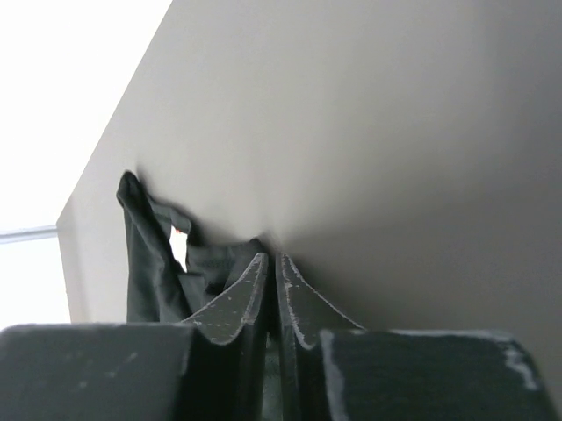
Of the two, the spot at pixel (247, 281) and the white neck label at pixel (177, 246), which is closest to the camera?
It's the spot at pixel (247, 281).
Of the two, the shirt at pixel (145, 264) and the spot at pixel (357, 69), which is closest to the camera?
It's the spot at pixel (357, 69).
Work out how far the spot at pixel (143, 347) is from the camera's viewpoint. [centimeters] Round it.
Close to 3 cm.
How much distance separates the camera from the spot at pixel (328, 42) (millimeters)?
I'd estimate 125 mm.
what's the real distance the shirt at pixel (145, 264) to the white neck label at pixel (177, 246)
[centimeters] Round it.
~6 cm
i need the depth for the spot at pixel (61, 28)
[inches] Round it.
9 in.
